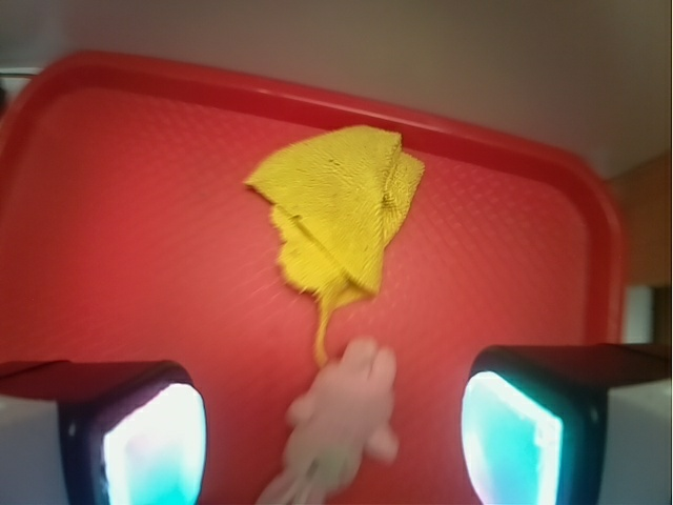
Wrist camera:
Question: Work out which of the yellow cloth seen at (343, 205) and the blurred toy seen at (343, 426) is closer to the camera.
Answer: blurred toy

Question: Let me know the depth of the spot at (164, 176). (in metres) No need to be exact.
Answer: 0.20

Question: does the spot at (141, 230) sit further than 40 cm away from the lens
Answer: Nope.

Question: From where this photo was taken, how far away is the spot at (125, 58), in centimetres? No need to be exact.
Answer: 20

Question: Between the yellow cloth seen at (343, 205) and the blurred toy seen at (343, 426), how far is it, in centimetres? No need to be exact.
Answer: 11

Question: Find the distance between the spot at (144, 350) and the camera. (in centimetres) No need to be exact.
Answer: 19

